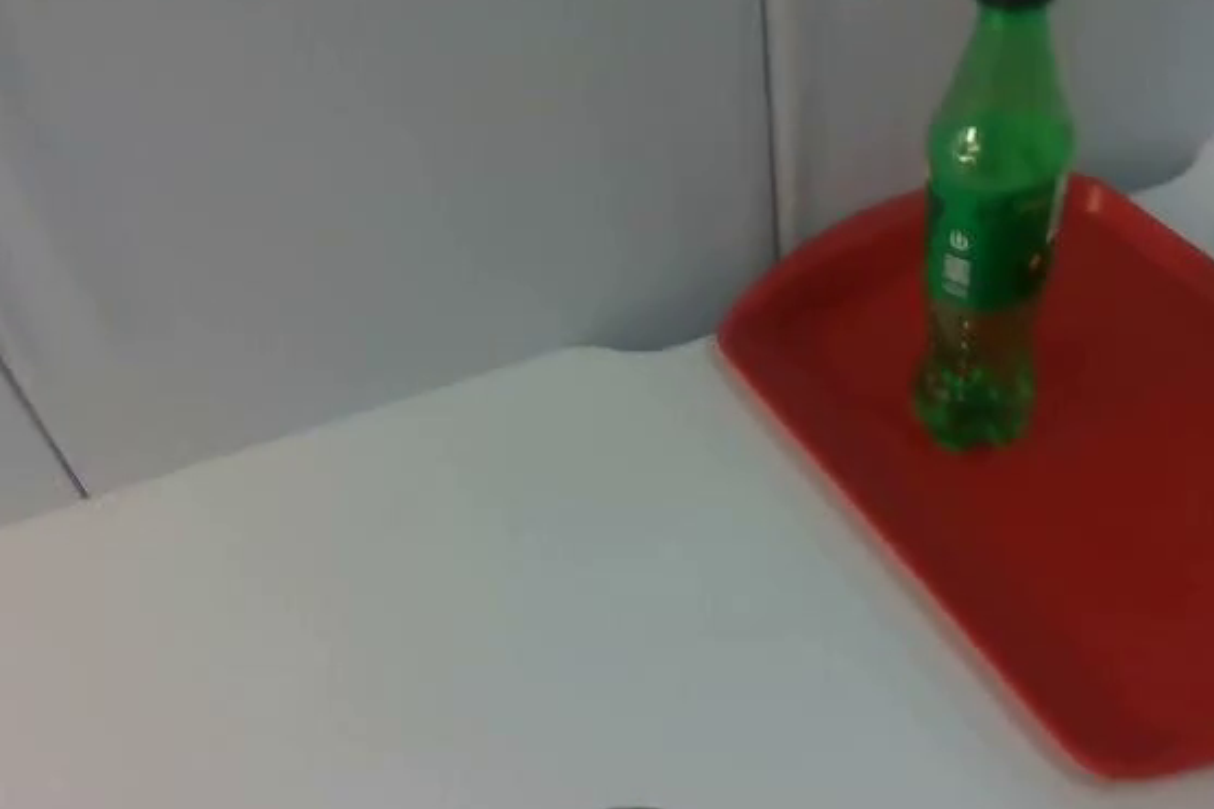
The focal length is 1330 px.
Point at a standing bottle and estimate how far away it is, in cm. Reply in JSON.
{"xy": [986, 225], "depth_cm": 55.5}
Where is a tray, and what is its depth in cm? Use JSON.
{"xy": [1180, 552], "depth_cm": 60.6}
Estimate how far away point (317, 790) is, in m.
0.566
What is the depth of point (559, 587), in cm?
62.9
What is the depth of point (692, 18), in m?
0.641
